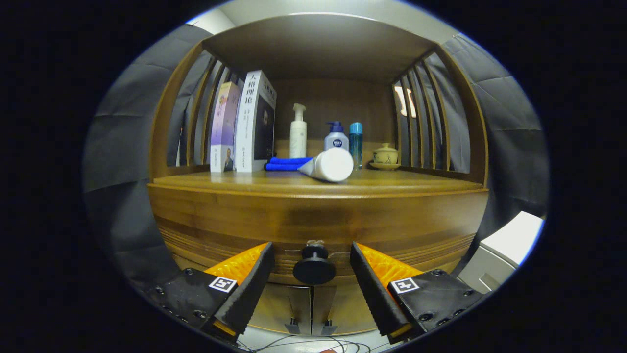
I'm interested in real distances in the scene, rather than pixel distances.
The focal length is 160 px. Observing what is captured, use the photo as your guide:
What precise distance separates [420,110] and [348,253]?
43.7 cm

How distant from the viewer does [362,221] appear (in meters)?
0.144

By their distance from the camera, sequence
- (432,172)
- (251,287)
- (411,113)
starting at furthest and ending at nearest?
(411,113)
(432,172)
(251,287)

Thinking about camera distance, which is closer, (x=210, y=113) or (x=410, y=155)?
(x=210, y=113)

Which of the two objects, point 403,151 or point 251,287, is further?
point 403,151

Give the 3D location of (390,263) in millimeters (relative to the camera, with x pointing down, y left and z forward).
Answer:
(72, -58, 101)

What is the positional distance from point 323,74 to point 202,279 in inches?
24.66

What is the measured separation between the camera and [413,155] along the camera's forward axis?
0.399 metres

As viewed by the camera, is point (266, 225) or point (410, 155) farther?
point (410, 155)

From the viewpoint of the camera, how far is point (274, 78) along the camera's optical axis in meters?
0.440

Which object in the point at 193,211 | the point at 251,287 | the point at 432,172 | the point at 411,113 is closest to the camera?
the point at 251,287

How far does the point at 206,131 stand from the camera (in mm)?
314

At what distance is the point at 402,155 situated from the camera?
487mm

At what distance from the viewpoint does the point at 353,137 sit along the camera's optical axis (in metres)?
0.438

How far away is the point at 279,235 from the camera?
14.6 centimetres

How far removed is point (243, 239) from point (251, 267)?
5.7 cm

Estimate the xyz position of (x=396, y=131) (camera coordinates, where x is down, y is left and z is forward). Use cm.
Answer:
(-20.6, -27.9, 48.7)

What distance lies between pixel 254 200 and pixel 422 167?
392mm

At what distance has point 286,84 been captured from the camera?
49.0 cm

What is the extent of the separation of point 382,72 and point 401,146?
306 mm

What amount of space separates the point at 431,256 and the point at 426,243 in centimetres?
3.8

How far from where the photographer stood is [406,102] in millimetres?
384

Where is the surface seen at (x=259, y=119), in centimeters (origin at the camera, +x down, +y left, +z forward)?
(-16.8, 13.3, 33.0)
